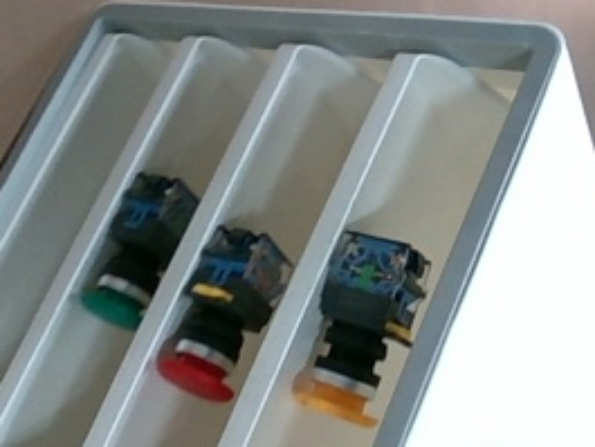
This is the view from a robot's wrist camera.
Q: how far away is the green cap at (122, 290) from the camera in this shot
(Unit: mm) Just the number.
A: 441
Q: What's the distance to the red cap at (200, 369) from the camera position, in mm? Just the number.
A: 396
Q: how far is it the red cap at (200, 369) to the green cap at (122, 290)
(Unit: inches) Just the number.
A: 2.8
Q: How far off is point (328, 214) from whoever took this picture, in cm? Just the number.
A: 38.3
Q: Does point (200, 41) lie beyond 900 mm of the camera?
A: No
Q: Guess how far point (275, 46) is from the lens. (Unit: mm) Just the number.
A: 462
